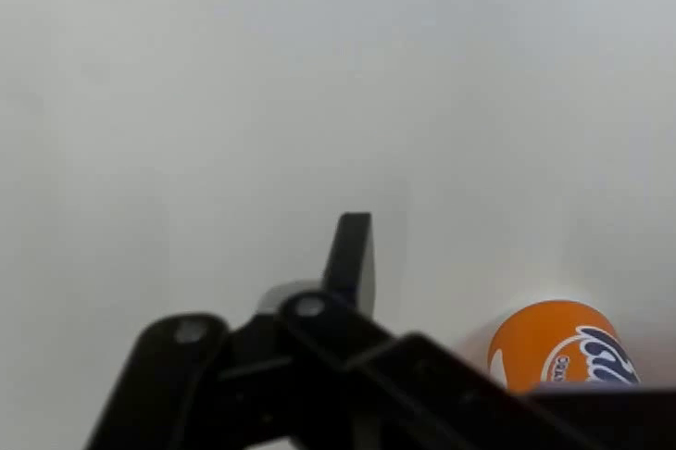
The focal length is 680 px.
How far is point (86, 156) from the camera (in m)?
0.26
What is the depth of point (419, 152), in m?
0.27
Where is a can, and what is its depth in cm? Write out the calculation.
Position in the image: (557, 343)
Edge pixels: (487, 350), (619, 339)
Size in pixels = sqrt((619 - 487)**2 + (350 - 339)**2) = 132 px
Physical size ~ 5.4 cm
Depth = focal length * physical size / size in pixels = 680 * 5.4 / 132 = 27.8 cm
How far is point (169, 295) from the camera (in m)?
0.28
